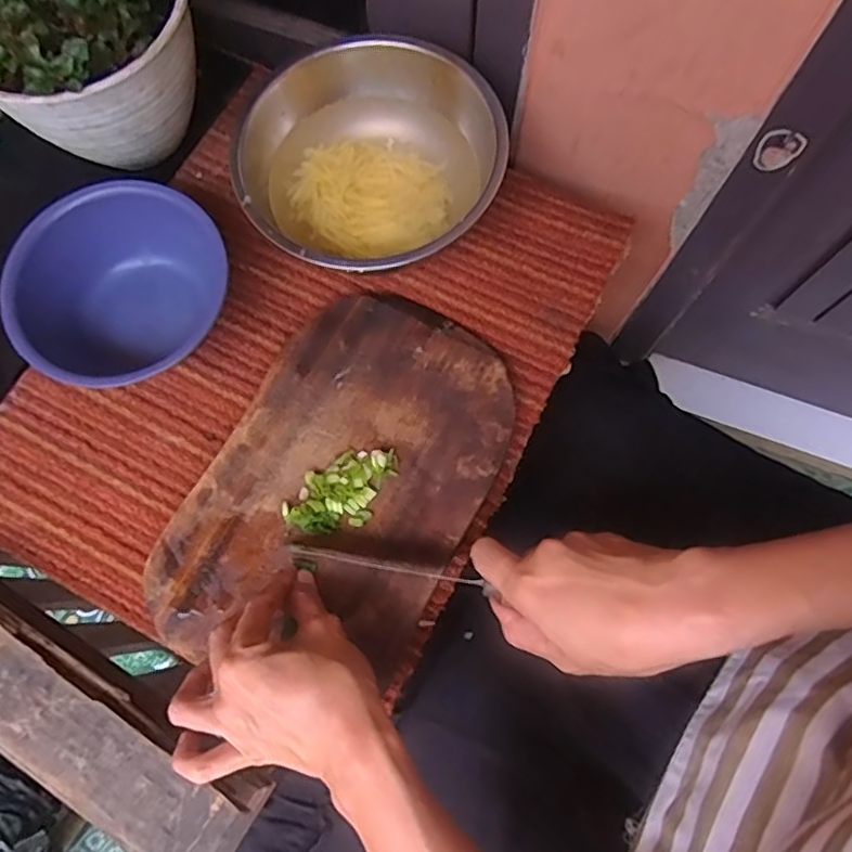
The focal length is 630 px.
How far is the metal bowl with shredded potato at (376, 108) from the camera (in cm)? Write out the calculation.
Endpoints: (233, 153), (509, 153)
Real size ≈ 20.7 cm
Size in pixels = 509 - 233 = 276 px
Depth = focal length × real size / size in pixels = 630 × 20.7 / 276 = 47.2 cm
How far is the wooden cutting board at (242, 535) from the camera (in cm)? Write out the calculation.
Endpoints: (359, 296), (194, 663)
Real size ≈ 28.1 cm
Size in pixels = √((359 - 194)² + (663 - 296)²) = 402 px
Depth = focal length × real size / size in pixels = 630 × 28.1 / 402 = 44.0 cm
